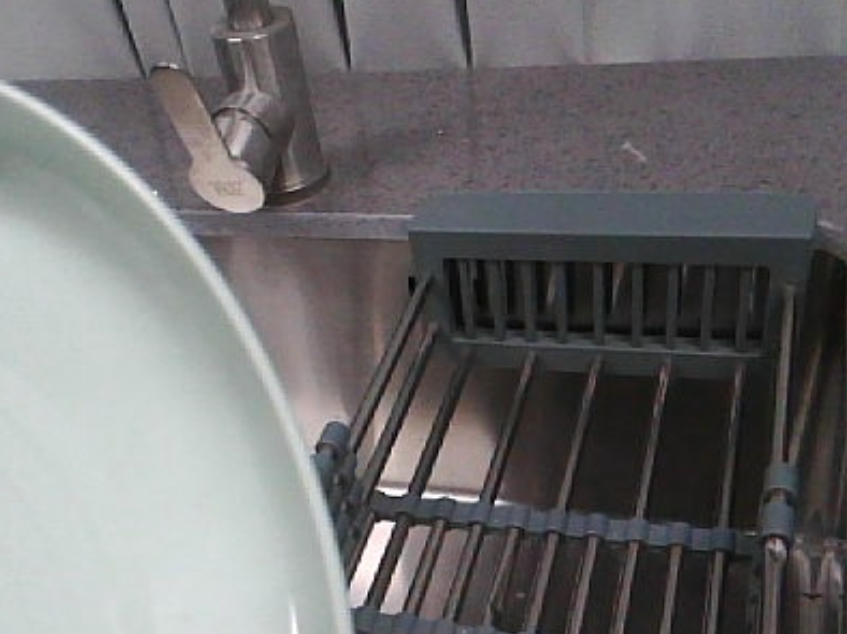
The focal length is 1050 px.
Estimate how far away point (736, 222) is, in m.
0.464
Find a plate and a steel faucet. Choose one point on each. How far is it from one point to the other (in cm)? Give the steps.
Plate: pixel (5, 562), depth ≈ 15.7 cm
Steel faucet: pixel (254, 149), depth ≈ 55.6 cm
Difference in the image plane ≈ 18.5 cm
Depth difference = 55.6 - 15.7 = 39.9 cm
Distance = √(difference in the image plane² + depth difference²) = √(18.5² + 39.9²) = 44.0 cm
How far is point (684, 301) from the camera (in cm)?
48.3
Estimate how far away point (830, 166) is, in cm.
52.2
